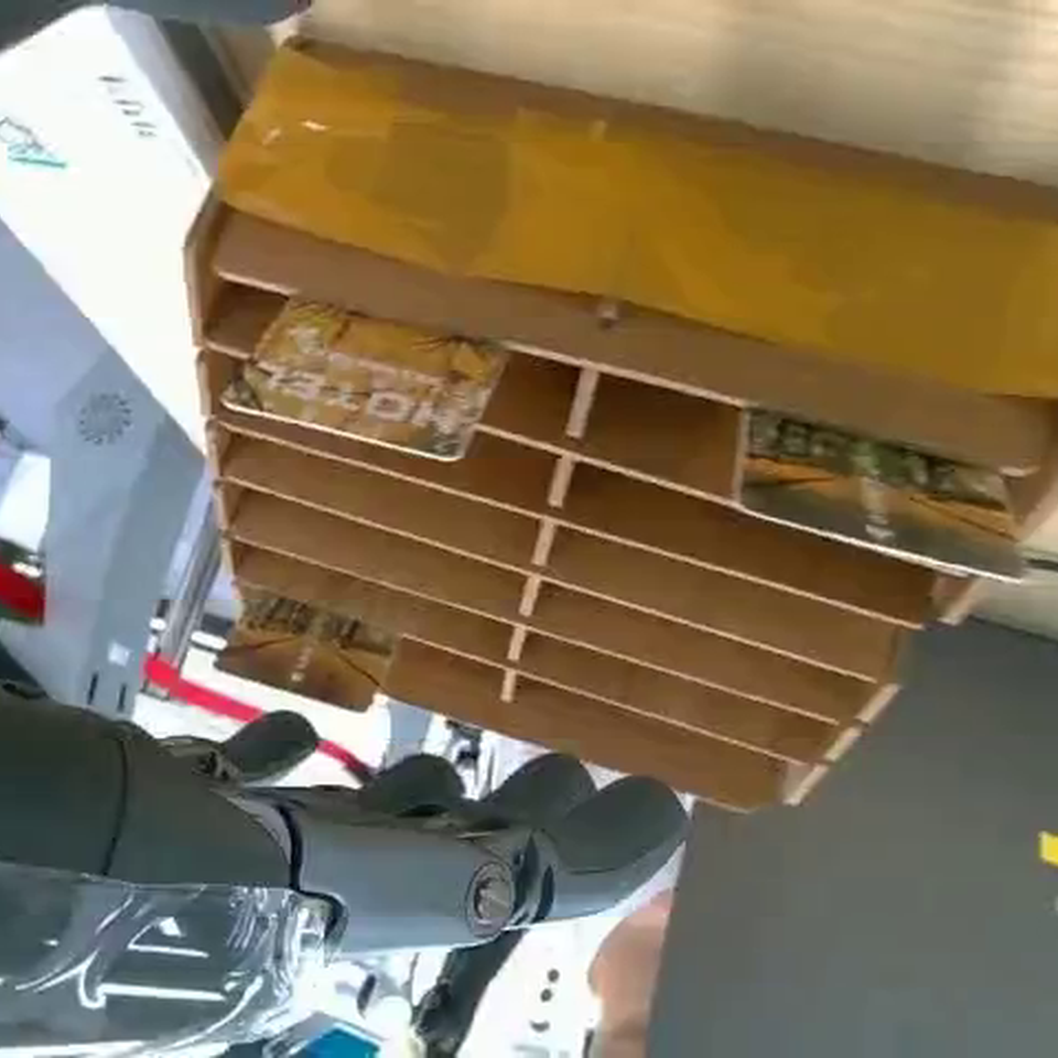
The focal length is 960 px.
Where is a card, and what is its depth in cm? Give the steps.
Position in the image: (918, 505)
Endpoints: (739, 458), (1017, 533)
Apparent span = √((1017 - 739)² + (533 - 458)²) = 288 px
Actual span ≈ 5.5 cm
Depth = focal length × actual span / apparent span = 960 × 5.5 / 288 = 18.3 cm
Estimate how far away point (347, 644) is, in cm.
32.3
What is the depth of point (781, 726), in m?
0.306
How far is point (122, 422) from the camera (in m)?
1.569
